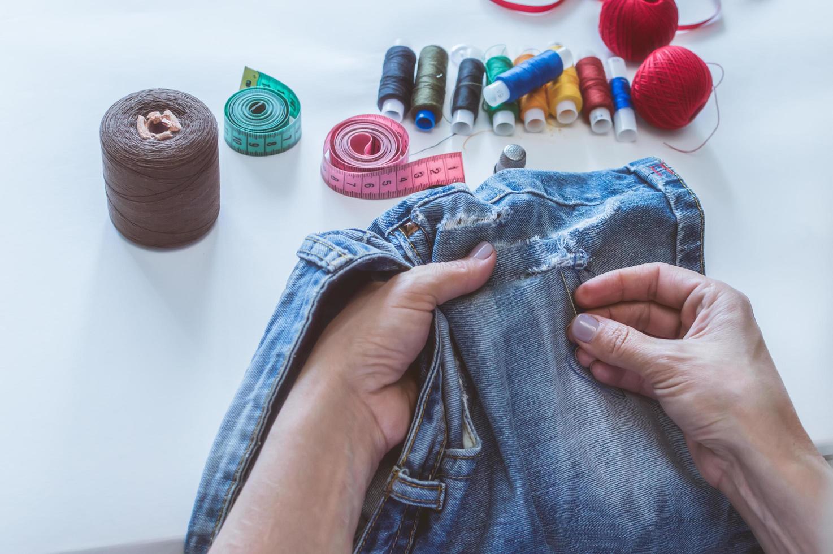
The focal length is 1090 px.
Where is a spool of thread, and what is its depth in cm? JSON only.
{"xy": [160, 167], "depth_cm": 58.9}
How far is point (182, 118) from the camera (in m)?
0.611
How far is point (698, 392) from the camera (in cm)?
55.4
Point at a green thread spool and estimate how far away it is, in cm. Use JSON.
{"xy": [429, 87], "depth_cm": 71.9}
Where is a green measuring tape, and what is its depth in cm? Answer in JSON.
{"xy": [261, 116], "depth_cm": 68.5}
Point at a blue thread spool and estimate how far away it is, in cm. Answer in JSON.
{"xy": [528, 76], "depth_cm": 71.4}
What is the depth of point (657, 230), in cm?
61.5
